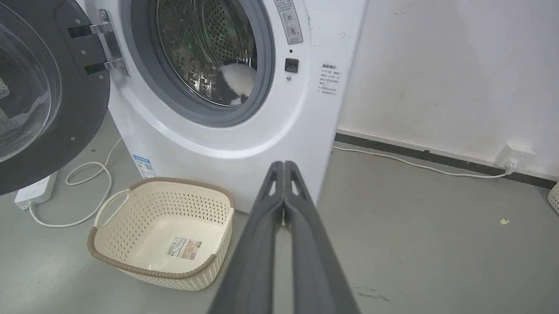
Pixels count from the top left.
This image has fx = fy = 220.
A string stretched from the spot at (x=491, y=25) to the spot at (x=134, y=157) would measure 1.165m.
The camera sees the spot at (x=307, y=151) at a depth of 0.429m.
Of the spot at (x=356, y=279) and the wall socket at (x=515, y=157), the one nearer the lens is the spot at (x=356, y=279).
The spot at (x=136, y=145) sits 0.634m from the camera.
